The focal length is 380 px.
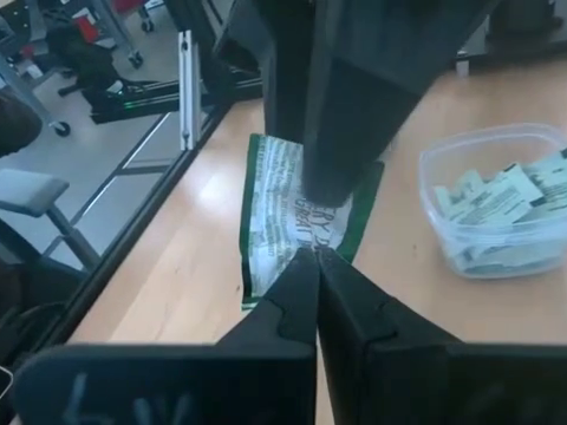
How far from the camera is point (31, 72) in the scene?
3.71 m

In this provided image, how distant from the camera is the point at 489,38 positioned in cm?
39.6

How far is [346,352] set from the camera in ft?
0.24

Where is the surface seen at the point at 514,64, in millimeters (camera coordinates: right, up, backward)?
(240, 154, -399)

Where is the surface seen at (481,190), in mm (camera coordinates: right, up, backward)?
(114, 13, -223)

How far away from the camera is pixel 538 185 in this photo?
0.21 m

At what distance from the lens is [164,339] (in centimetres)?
28.9

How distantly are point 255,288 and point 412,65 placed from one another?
0.07 metres

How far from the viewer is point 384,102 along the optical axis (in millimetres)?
104

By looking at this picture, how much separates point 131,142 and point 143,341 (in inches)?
116.76

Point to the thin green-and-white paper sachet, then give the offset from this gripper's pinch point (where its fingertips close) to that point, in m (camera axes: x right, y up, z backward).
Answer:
(306,213), offset (-0.002, 0.018, -0.004)

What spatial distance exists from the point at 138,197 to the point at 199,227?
6.825 ft

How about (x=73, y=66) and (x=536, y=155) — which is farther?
(x=73, y=66)

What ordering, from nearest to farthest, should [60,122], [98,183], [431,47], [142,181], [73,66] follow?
[431,47] < [73,66] < [142,181] < [98,183] < [60,122]

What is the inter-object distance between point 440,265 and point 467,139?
8.3 centimetres

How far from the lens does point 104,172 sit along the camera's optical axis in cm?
272.8

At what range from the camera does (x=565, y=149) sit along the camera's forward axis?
213mm

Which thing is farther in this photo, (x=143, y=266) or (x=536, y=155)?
(x=143, y=266)
